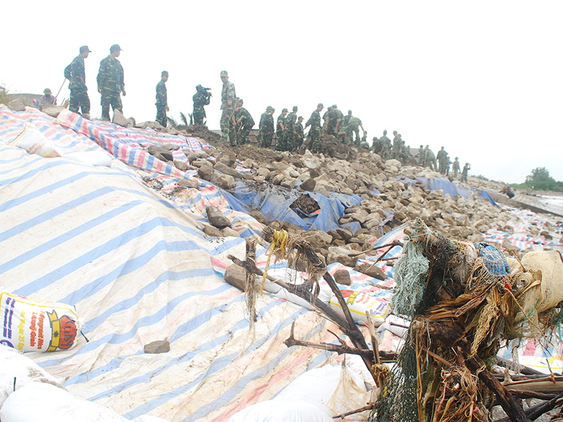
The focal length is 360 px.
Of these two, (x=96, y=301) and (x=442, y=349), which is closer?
(x=442, y=349)

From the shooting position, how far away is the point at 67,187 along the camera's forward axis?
12.8 feet

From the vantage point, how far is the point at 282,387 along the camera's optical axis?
2.57 m

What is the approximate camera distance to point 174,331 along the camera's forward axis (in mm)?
3033

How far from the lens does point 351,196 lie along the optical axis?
785 cm

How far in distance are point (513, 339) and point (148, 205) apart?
11.6 ft

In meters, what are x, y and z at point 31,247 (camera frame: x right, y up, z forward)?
(-2.23, -0.33, 3.38)

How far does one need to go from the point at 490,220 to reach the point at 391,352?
37.0ft

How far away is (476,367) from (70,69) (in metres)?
10.4

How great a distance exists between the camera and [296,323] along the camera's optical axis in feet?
10.6

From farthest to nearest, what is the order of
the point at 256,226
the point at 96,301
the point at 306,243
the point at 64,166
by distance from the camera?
the point at 256,226 → the point at 64,166 → the point at 96,301 → the point at 306,243

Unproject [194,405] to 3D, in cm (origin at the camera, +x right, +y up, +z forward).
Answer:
(-54, -123, 231)

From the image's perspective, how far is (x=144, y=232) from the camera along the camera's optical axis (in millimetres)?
3717

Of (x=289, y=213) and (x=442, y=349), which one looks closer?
(x=442, y=349)

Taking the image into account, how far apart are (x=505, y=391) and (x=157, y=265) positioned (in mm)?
2975

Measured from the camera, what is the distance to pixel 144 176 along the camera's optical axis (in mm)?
5809

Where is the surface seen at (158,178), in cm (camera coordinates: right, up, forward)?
(-193, 51, 585)

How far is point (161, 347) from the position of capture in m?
2.80

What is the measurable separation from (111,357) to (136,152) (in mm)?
4300

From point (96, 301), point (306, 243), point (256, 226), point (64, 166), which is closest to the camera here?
point (306, 243)

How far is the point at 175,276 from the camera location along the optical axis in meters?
3.56

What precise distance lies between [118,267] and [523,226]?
12.6 m
